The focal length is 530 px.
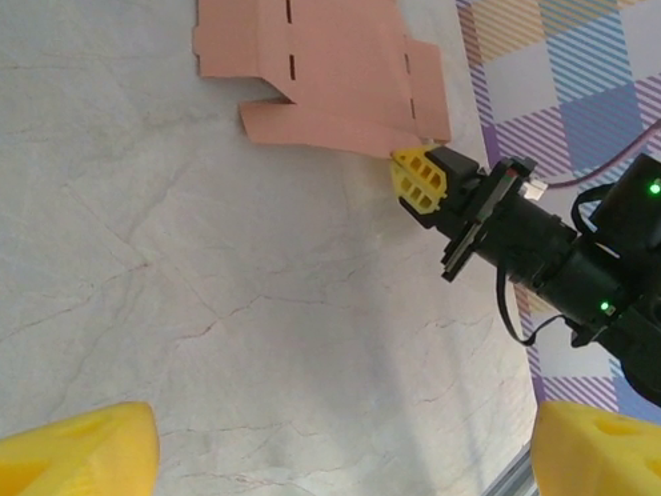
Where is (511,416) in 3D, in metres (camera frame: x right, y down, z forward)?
(0.205, 0.191, 0.592)

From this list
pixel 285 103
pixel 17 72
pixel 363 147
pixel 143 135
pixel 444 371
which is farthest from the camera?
pixel 444 371

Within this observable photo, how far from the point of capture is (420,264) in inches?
19.58

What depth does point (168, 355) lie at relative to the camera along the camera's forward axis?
0.293 metres

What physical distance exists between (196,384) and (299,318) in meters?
0.091

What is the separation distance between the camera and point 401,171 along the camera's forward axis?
1.375 ft

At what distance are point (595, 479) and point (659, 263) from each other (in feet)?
1.052

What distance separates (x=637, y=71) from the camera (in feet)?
1.967

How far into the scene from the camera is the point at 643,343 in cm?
32.5

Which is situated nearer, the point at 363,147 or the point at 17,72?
the point at 17,72

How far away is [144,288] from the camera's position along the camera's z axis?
0.941ft

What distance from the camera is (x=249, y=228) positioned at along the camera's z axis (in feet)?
1.142

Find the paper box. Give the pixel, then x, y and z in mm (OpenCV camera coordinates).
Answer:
(323, 52), at (-6, -155, 411)

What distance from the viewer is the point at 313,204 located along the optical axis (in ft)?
1.306

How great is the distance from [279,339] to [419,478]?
197 millimetres

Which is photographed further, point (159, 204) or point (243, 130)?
point (243, 130)

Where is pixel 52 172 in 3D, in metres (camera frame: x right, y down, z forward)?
(-0.138, -0.037, 0.259)

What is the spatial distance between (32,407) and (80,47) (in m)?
0.184
